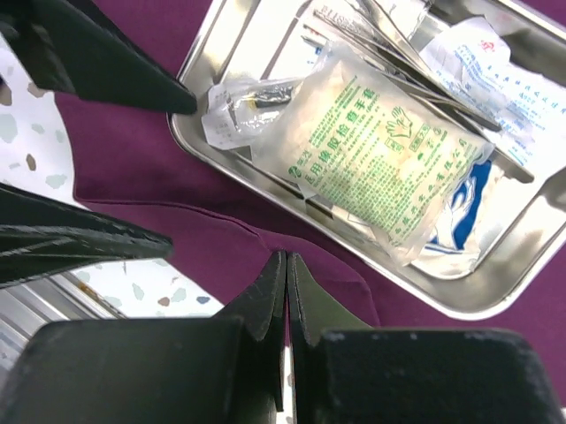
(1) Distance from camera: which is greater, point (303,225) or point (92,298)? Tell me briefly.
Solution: Point (92,298), by depth.
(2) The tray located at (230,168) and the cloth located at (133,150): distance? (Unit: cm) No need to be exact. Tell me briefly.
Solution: Straight line: 9 centimetres.
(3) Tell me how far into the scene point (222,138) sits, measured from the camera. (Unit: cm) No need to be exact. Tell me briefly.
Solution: Estimated at 24 centimetres.
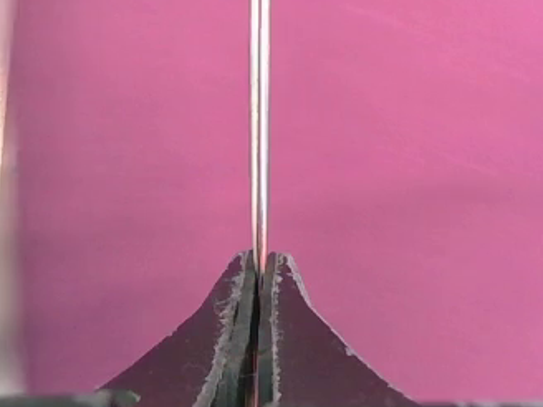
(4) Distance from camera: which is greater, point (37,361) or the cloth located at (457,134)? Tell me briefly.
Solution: The cloth located at (457,134), by depth.
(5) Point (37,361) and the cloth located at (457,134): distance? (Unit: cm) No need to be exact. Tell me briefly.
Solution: Straight line: 16 centimetres.
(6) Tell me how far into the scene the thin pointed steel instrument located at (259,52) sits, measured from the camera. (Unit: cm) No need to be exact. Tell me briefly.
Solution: Estimated at 22 centimetres.
